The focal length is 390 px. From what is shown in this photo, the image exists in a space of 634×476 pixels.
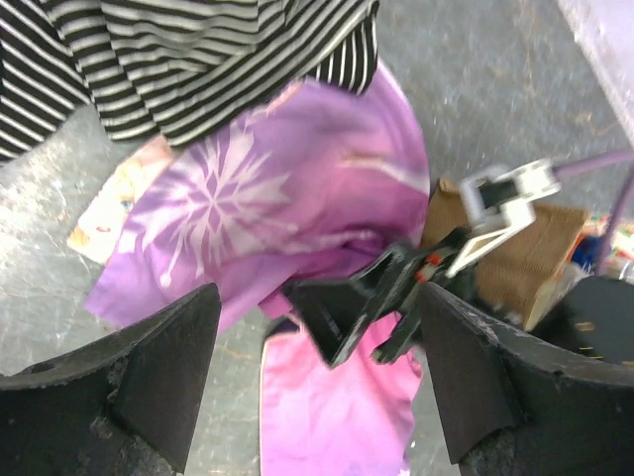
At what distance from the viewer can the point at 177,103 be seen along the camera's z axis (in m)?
0.272

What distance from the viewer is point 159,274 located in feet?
0.931

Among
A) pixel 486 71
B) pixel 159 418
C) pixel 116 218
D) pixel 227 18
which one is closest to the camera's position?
pixel 159 418

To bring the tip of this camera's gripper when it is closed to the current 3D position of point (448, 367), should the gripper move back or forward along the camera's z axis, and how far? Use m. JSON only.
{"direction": "back", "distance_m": 0.036}

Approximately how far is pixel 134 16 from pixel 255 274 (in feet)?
0.661

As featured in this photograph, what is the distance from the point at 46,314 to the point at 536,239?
391 millimetres

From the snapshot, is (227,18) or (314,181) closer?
(227,18)

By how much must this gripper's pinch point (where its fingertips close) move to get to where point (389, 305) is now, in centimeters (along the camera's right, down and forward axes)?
(4.5, 2.4, 9.6)

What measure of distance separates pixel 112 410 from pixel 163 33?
9.83 inches

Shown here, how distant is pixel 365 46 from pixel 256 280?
8.49 inches

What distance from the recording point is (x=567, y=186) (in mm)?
542

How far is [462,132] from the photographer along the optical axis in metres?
0.427

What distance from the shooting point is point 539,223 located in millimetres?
328

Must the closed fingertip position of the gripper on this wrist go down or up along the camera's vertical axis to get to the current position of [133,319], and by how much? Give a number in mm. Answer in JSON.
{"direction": "down", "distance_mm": 44}

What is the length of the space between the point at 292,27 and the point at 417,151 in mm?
153

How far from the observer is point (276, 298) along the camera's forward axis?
34.2cm

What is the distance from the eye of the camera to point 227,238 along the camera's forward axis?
323 millimetres

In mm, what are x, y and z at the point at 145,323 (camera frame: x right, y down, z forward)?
(-47, 23, 101)

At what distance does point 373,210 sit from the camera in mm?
365

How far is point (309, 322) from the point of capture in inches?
11.34

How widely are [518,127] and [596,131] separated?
0.564 ft

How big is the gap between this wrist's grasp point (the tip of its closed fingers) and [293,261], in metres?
0.193

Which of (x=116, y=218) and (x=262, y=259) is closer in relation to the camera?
(x=116, y=218)

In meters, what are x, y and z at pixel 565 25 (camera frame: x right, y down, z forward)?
(0.295, -0.258, 0.465)

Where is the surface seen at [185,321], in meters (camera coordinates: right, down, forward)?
(-0.039, 0.024, 0.110)

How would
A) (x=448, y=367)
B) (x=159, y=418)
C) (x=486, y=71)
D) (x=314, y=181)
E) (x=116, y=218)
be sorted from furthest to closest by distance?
(x=486, y=71), (x=314, y=181), (x=116, y=218), (x=448, y=367), (x=159, y=418)
